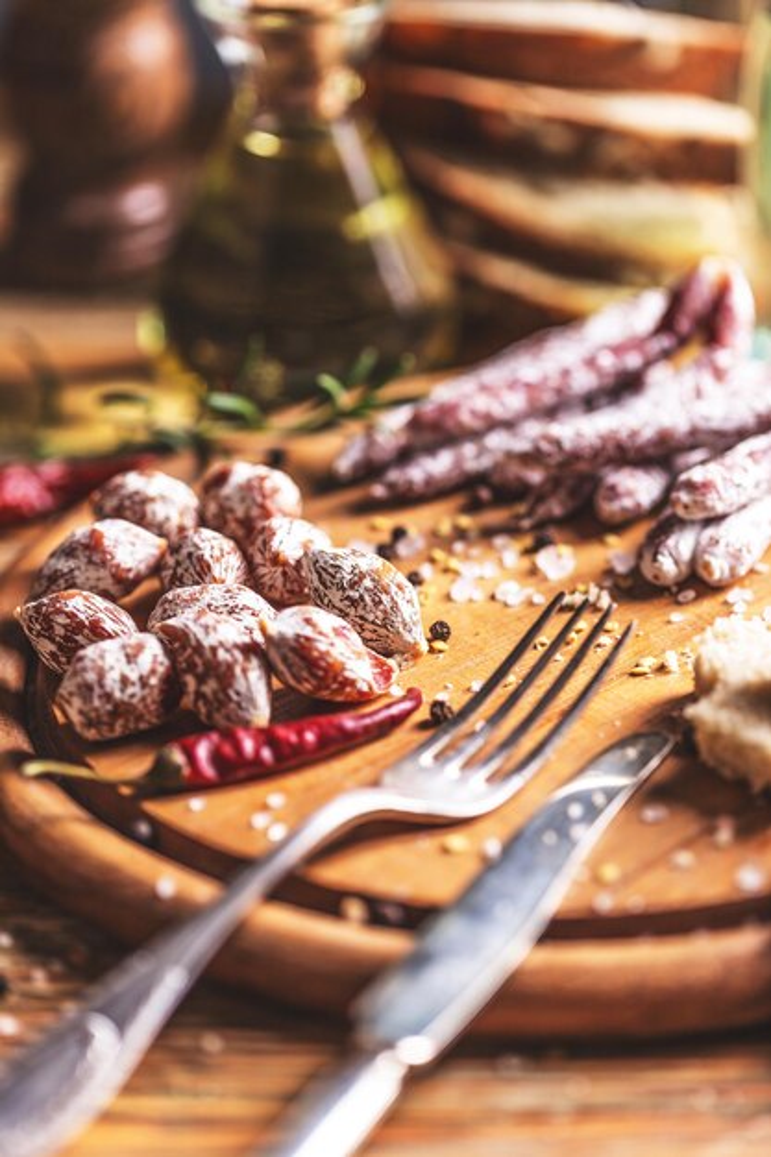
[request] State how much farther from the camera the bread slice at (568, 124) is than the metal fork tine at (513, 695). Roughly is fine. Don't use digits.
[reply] Twenty-four centimetres
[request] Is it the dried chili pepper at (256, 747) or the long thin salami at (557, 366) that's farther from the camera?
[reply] The long thin salami
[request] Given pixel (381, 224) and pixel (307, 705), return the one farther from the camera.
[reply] Pixel (381, 224)
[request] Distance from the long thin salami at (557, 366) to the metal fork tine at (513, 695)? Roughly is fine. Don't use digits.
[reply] Fifteen centimetres
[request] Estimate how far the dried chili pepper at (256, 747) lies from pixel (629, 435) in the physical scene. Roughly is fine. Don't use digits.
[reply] Sixteen centimetres
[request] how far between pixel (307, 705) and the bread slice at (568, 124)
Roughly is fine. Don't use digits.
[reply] Thirty centimetres
